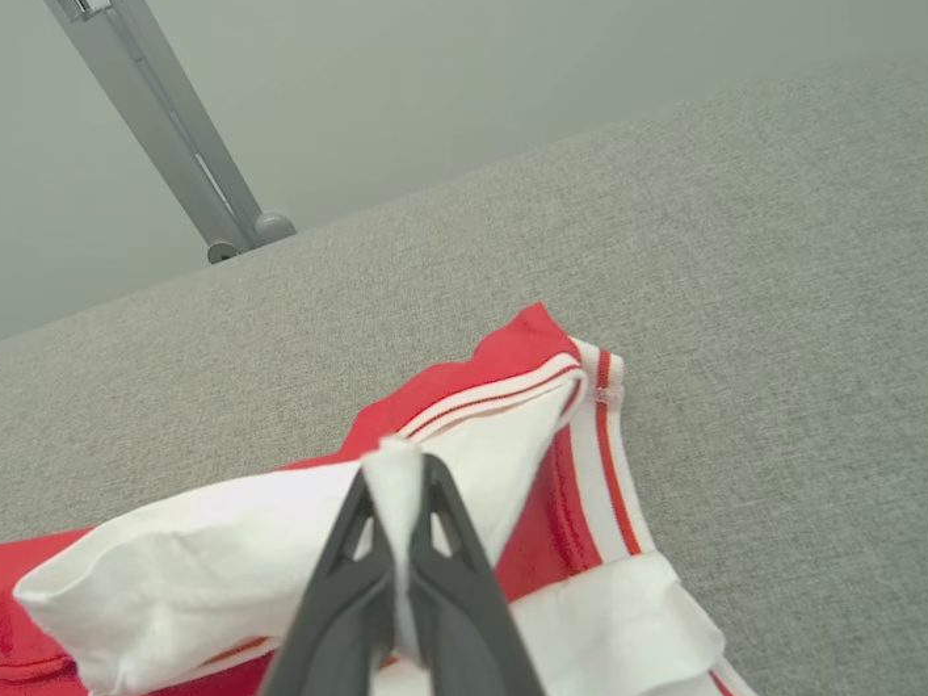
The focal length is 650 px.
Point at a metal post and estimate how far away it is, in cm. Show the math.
Location: (156, 99)
Edges: (120, 115), (185, 73)
Span in the image = sqrt((185 - 120)**2 + (115 - 73)**2) = 77 px
Actual span ~ 7.4 cm
Distance = focal length * actual span / span in the image = 650 * 7.4 / 77 = 62.5 cm
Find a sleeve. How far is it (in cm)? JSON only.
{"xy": [194, 569], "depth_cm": 13.5}
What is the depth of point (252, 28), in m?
0.55
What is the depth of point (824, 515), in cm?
17.1
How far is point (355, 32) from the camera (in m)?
0.55
